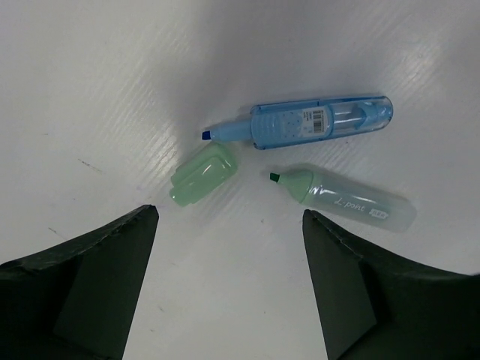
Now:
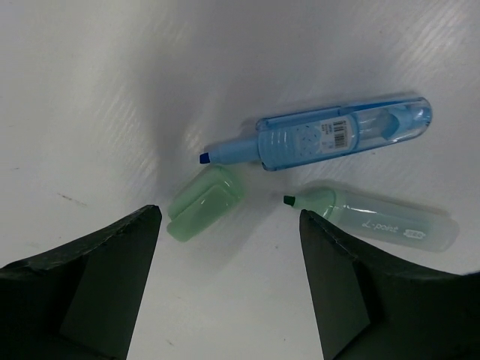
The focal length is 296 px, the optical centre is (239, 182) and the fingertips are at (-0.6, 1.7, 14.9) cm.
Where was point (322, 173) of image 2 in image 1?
[303, 155]
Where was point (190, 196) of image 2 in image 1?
[191, 167]
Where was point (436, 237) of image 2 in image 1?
[397, 218]
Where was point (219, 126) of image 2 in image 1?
[221, 108]
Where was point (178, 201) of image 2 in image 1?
[180, 171]
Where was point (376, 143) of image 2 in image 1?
[347, 132]
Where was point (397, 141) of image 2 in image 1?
[364, 131]
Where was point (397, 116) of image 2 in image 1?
[365, 110]
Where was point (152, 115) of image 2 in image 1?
[166, 96]
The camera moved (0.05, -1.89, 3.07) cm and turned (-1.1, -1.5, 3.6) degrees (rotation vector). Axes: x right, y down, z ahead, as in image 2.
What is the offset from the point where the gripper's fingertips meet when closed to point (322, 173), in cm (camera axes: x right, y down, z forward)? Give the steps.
Same point in image 1: (303, 155)
Lens distortion: small
Without the rotation = (303, 155) rotated by (1.1, 1.5, -3.6) degrees = (309, 145)
Parallax in y = 145 - 173 = -28 px
Pixels from centre = 145 - 182 = -37 px
Depth = (focal length × move down - pixels from centre × move ahead) / parallax = (296 × (-1.89) - (-37) × 3.07) / (-28) = (-559.44 - (-113.59)) / (-28) = -445.85 / (-28) = 15.9 cm
Right of the camera = (x - centre x) × depth / focal length = (322 - 239) × 15.9 / 296 = 4.5 cm
Down from the camera = (y - centre y) × depth / focal length = (173 - 182) × 15.9 / 296 = -0.5 cm
From the fingertips = (right, down, depth) - fingertips = (4.5, -0.5, 15.9) - (-0.6, 1.7, 14.9) = (5.1, -2.2, 1.0) cm
Is that point where the fingertips would close? no
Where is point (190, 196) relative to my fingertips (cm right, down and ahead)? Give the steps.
Same point in image 1: (191, 167)
Lens distortion: small
Without the rotation = (191, 167) rotated by (1.1, 1.5, -3.6) degrees = (198, 164)
Parallax in y = 164 - 196 = -32 px
Pixels from centre = 164 - 182 = -18 px
Depth = (focal length × move down - pixels from centre × move ahead) / parallax = (296 × (-1.89) - (-18) × 3.07) / (-32) = (-559.44 - (-55.26)) / (-32) = -504.18 / (-32) = 15.8 cm
Right of the camera = (x - centre x) × depth / focal length = (190 - 239) × 15.8 / 296 = -2.6 cm
Down from the camera = (y - centre y) × depth / focal length = (196 - 182) × 15.8 / 296 = 0.7 cm
From the fingertips = (right, down, depth) - fingertips = (-2.6, 0.7, 15.8) - (-0.6, 1.7, 14.9) = (-2.0, -1.0, 0.9) cm
Is that point where the fingertips would close? maybe
